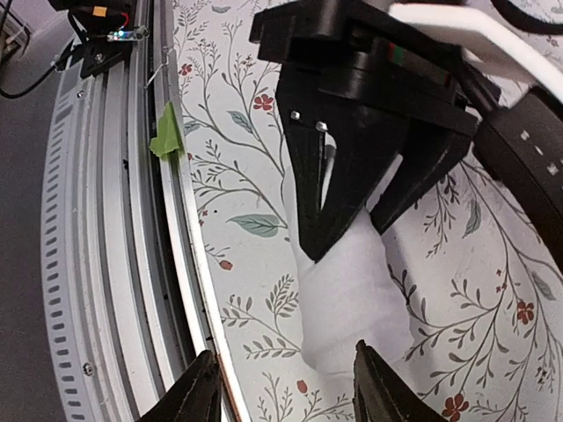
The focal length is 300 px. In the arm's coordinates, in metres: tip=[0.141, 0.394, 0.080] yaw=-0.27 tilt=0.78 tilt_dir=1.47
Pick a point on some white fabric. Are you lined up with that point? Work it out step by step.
White fabric: pixel (350, 301)
Where the gripper would land if lowered vertically: (298, 350)
Gap right in the image ≈ 0.022 m
Gap up in the image ≈ 0.021 m
Image right, in the arm's axes = (cos(yaw), sin(yaw)) = (cos(-0.27), sin(-0.27)) = (0.964, -0.267)
Image up, in the arm's axes = (-sin(yaw), cos(yaw)) = (0.267, 0.964)
Move = gap right · image right + gap up · image up = 0.022 · (0.964, -0.267) + 0.021 · (0.267, 0.964) = (0.027, 0.014) m
Goal = tip + move = (0.141, 0.394) + (0.027, 0.014) = (0.168, 0.408) m
Length of the move = √(0.027² + 0.014²) = 0.030 m
Lined up (within 0.02 m)? 0.030 ≥ 0.02, so no
